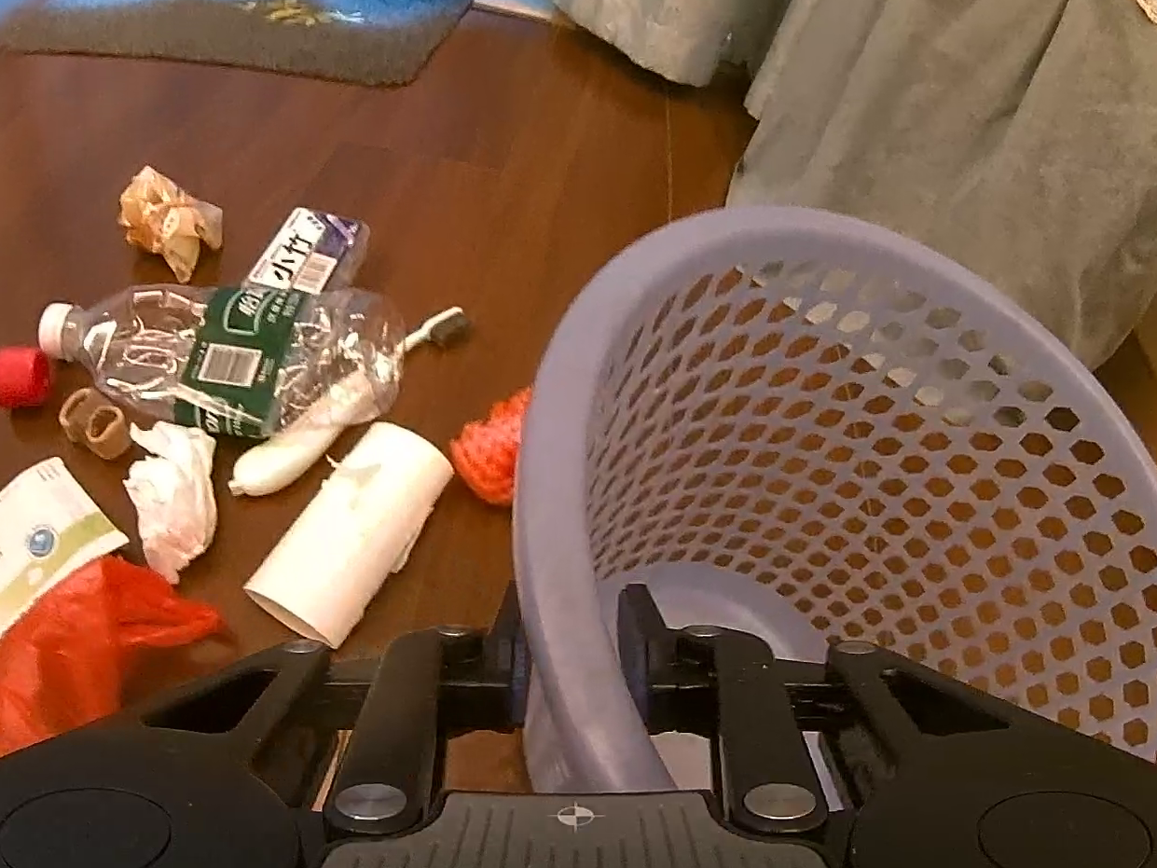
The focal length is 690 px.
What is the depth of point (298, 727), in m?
0.068
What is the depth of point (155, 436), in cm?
28.6
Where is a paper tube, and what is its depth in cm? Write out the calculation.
Location: (355, 530)
Endpoints: (312, 499), (400, 566)
Size in pixels = √((400 - 312)² + (566 - 499)²) = 111 px
Physical size ≈ 4.8 cm
Depth = focal length · physical size / size in pixels = 690 · 4.8 / 111 = 29.8 cm
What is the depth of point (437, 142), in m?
0.510
